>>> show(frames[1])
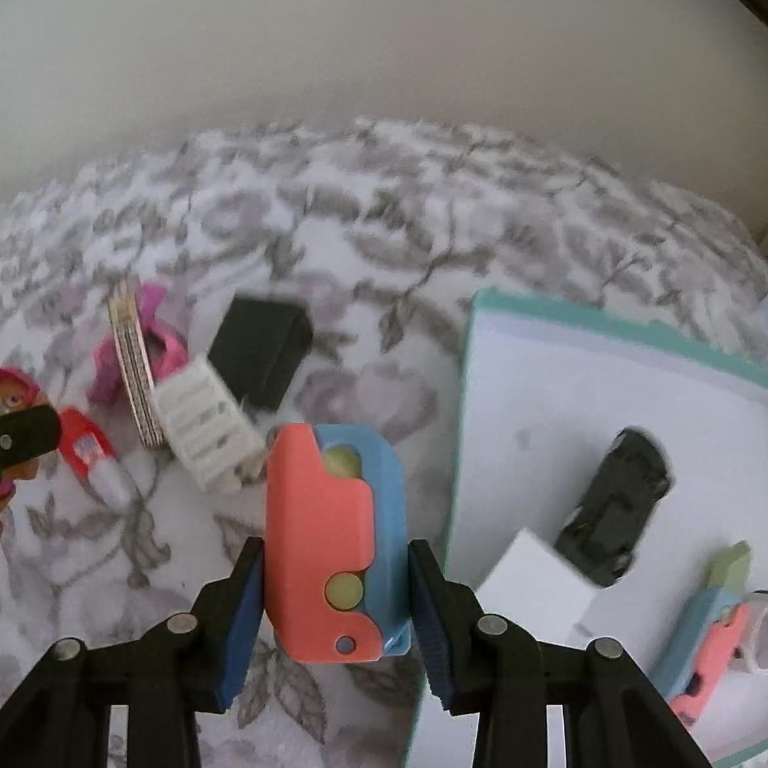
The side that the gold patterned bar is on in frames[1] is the left.
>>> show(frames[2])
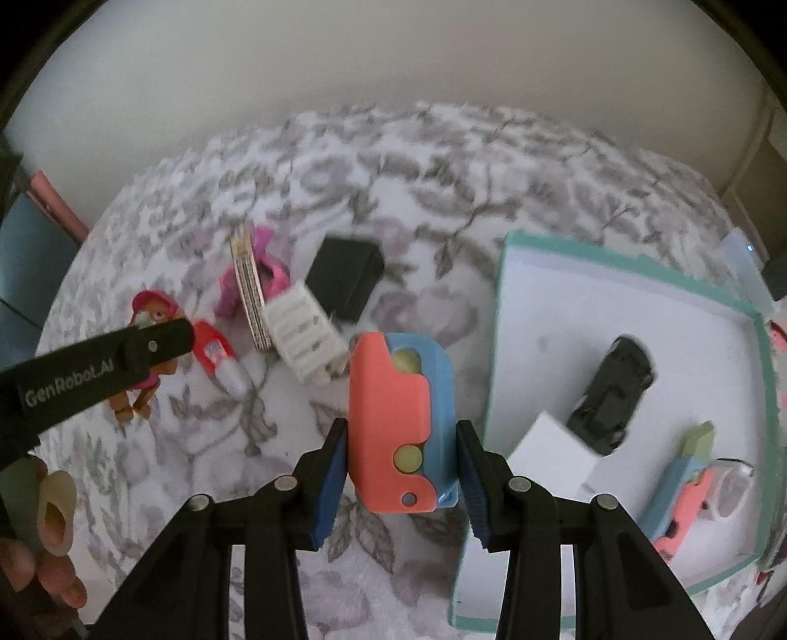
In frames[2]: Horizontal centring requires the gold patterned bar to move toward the right.
